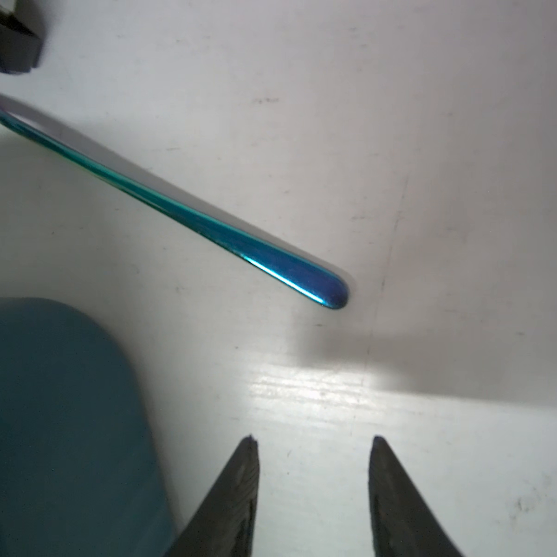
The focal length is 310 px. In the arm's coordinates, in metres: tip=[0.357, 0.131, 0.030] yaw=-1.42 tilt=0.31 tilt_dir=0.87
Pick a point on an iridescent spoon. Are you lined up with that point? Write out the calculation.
Iridescent spoon: pixel (167, 209)
Going straight down, the gripper lands at: (318, 405)
Gap right in the image ≈ -0.052 m
Gap up in the image ≈ 0.068 m
Image right, in the arm's axes = (cos(yaw), sin(yaw)) = (cos(-1.42), sin(-1.42)) = (0.150, -0.989)
Image up, in the arm's axes = (-sin(yaw), cos(yaw)) = (0.989, 0.150)
Move = gap right · image right + gap up · image up = -0.052 · (0.150, -0.989) + 0.068 · (0.989, 0.150) = (0.059, 0.062) m
Goal = tip + move = (0.357, 0.131) + (0.059, 0.062) = (0.416, 0.193) m
Length of the move = √(0.059² + 0.062²) = 0.086 m
Lined up (within 0.02 m)? 0.086 ≥ 0.02, so no
